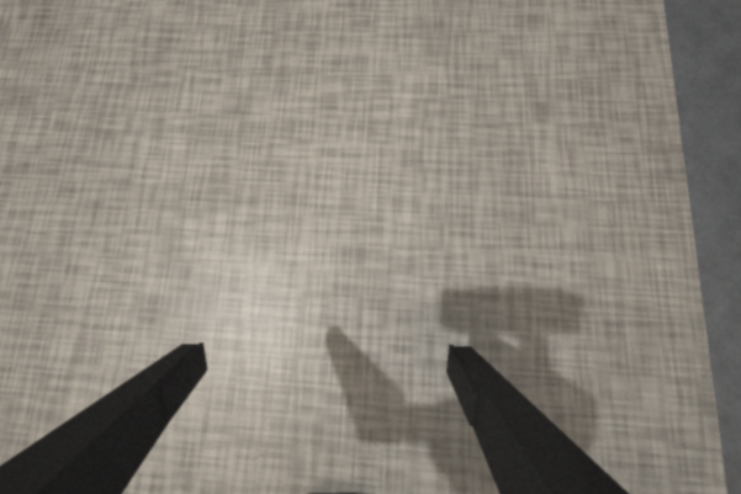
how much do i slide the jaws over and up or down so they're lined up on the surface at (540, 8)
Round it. Right by 14 cm / up by 17 cm.
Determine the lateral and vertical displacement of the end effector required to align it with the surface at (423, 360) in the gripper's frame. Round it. Right by 5 cm / down by 5 cm.
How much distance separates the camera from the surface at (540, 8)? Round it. ~22 cm.
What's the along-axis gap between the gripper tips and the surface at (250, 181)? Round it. ~13 cm.
